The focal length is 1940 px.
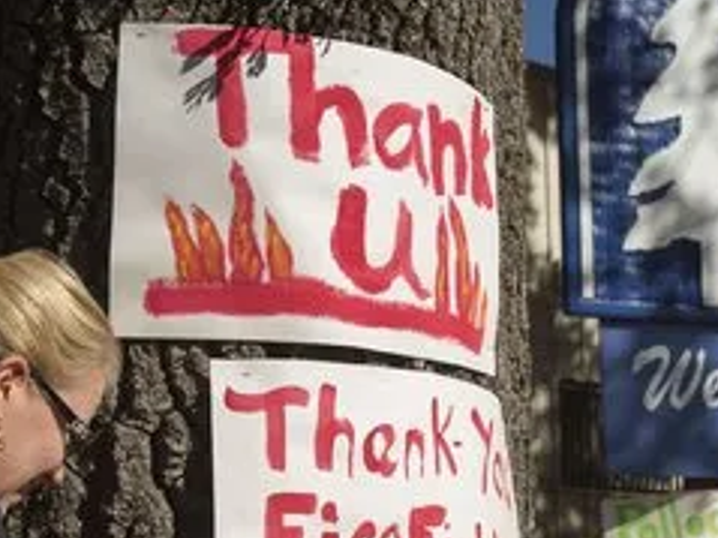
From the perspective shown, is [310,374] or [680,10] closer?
[310,374]

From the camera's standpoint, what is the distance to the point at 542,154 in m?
16.0

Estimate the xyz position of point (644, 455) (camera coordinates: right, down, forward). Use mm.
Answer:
(994, 648, 6712)

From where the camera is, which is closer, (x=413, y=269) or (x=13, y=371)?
(x=13, y=371)

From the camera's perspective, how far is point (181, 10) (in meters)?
2.77

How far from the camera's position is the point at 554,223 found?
52.3ft

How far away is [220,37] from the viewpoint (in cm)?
276

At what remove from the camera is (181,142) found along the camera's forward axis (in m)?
2.74

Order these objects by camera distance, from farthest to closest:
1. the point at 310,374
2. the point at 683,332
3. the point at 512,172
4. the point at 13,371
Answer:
the point at 683,332 → the point at 512,172 → the point at 310,374 → the point at 13,371

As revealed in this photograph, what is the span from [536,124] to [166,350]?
43.8 ft

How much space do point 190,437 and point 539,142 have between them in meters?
13.3

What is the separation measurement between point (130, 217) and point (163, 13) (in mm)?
293

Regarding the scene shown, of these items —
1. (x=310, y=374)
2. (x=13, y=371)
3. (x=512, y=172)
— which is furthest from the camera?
(x=512, y=172)

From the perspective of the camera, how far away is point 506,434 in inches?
120

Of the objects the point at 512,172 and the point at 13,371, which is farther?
the point at 512,172

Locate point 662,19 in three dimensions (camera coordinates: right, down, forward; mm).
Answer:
(1077, -883, 6912)

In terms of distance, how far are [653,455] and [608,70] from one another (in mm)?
1352

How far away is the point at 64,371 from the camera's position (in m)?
2.08

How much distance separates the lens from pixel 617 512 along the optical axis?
628 cm

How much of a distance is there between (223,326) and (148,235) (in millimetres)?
163

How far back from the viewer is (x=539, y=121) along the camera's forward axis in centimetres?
1592

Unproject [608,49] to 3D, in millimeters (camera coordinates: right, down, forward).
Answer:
(872, -765, 6809)

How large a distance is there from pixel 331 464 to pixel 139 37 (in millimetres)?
652
